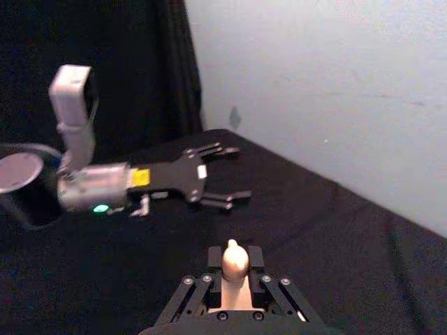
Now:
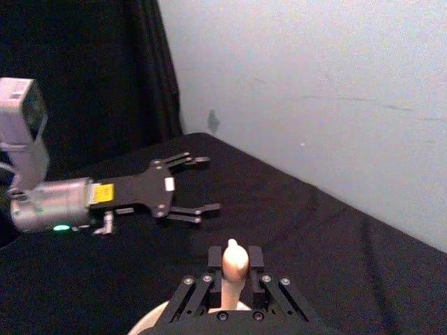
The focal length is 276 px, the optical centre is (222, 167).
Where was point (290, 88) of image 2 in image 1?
[316, 86]
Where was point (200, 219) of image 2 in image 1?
[231, 206]
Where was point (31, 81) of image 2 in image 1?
[89, 69]
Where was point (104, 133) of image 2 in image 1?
[128, 127]
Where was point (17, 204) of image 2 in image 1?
[64, 184]
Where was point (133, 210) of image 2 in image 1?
[167, 194]
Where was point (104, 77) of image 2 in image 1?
[131, 73]
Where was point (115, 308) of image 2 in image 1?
[146, 287]
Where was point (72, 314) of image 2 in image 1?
[107, 290]
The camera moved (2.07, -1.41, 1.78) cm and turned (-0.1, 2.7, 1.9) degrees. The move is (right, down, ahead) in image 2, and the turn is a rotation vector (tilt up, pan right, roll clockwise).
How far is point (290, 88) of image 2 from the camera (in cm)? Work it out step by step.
In image 1: (316, 86)
Lens distortion: small
With the camera's turn undone = (316, 86) rotated by (0.1, -2.7, -1.9) degrees = (299, 84)
Disparity in x = 299 - 290 = 9 px, too small to triangulate
Depth: about 49.5 cm
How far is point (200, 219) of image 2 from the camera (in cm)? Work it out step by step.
In image 1: (231, 206)
Lens distortion: small
With the camera's turn undone = (231, 206) rotated by (0.1, -2.7, -1.9) degrees = (219, 205)
Disparity in x = 219 - 200 = 19 px
Pixels from centre = 219 - 222 = -3 px
Depth = (focal length * move right - pixels from centre * move ahead) / disparity = (276 * 2.07 - (-3) * 1.78) / 19 = (571.32 - (-5.34)) / 19 = 576.66 / 19 = 30.4 cm
